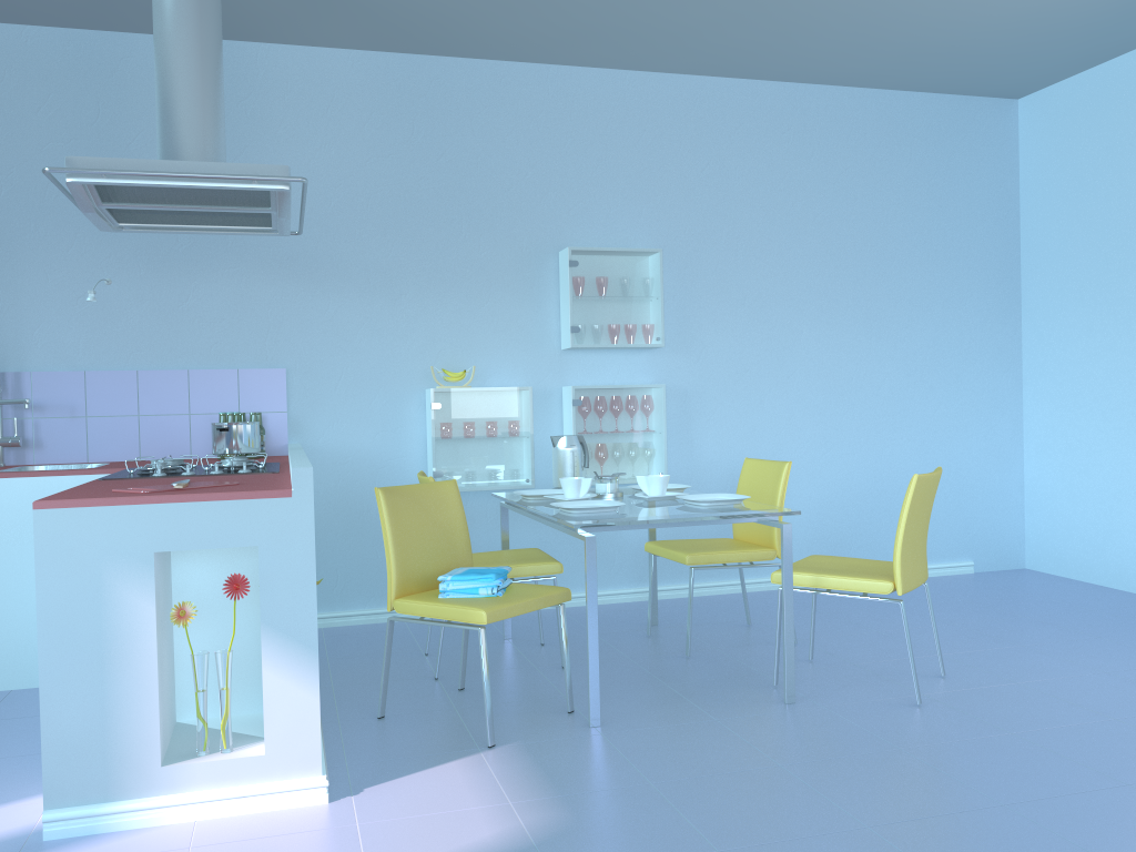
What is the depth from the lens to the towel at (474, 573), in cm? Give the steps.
Edges: (439, 575), (508, 573)
Real size parallel to the image plane ≈ 20.8 cm
Apparent size = sqrt((508 - 439)^2 + (575 - 573)^2) = 69 px
Focal length ≈ 980 px
Depth = focal length * real size / apparent size = 980 * 20.8 / 69 = 295.4 cm
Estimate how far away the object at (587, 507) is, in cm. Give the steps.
Edges: (553, 507), (625, 504)
Real size parallel to the image plane ≈ 23.5 cm
Apparent size = sqrt((625 - 553)^2 + (507 - 504)^2) = 72 px
Depth = focal length * real size / apparent size = 980 * 23.5 / 72 = 319.9 cm
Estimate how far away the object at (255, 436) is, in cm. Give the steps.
Edges: (255, 412), (256, 454)
Real size parallel to the image plane ≈ 16.9 cm
Apparent size = sqrt((256 - 255)^2 + (454 - 412)^2) = 42 px
Depth = focal length * real size / apparent size = 980 * 16.9 / 42 = 394.3 cm
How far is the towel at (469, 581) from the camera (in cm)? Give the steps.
Edges: (439, 583), (508, 580)
Real size parallel to the image plane ≈ 20.8 cm
Apparent size = sqrt((508 - 439)^2 + (583 - 580)^2) = 69 px
Depth = focal length * real size / apparent size = 980 * 20.8 / 69 = 295.4 cm
